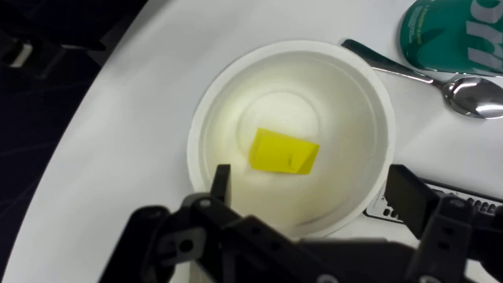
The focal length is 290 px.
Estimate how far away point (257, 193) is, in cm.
25.3
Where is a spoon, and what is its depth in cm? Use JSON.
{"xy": [472, 98], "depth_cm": 28.1}
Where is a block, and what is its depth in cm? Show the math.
Pixel: (279, 153)
Endpoints: (251, 146), (313, 164)
Apparent span = sqrt((313 - 251)**2 + (164 - 146)**2) = 65 px
Actual span ~ 6.2 cm
Depth = focal length * actual span / apparent span = 290 * 6.2 / 65 = 27.7 cm
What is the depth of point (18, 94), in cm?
96.8
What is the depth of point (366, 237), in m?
0.319
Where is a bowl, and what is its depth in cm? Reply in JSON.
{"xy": [195, 149], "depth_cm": 22.0}
